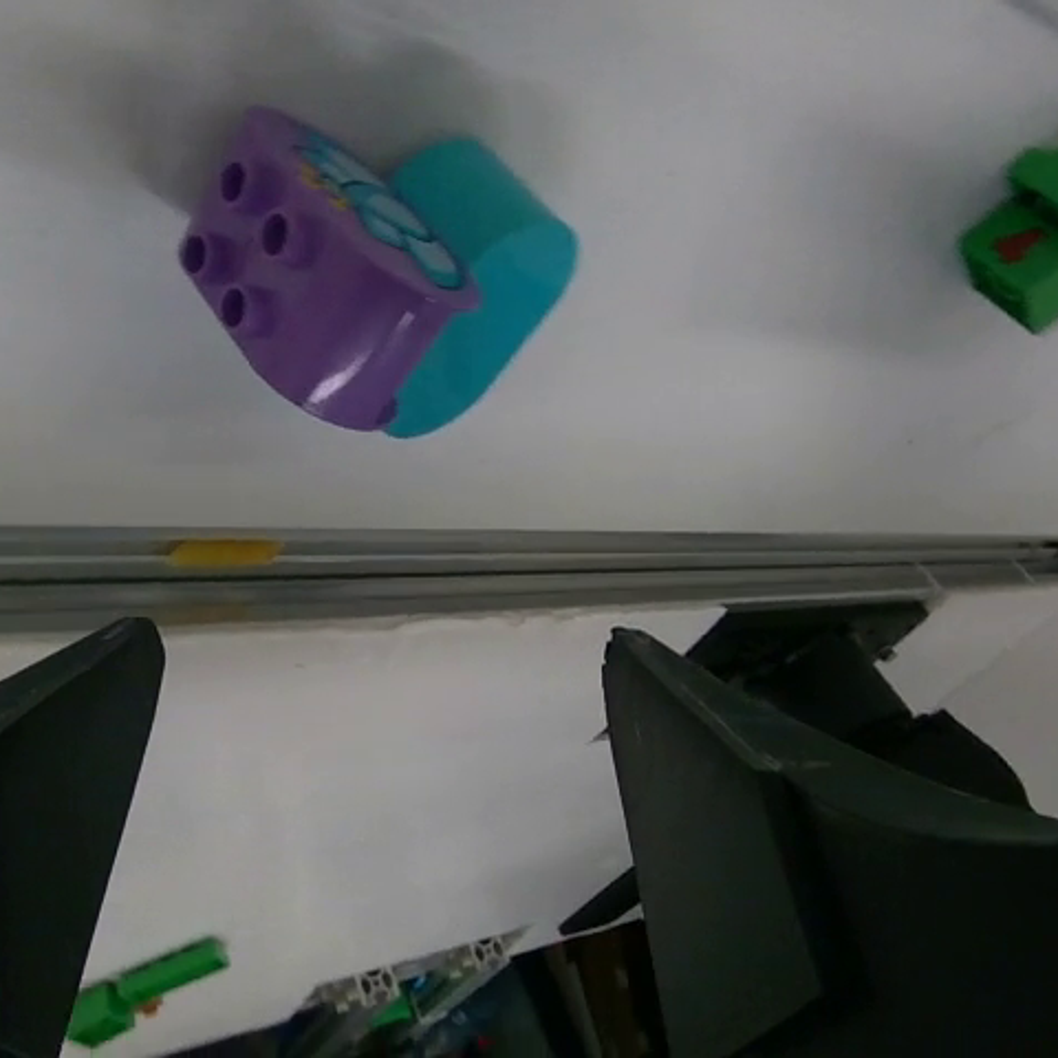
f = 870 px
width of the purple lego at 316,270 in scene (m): 0.050
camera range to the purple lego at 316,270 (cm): 15.2
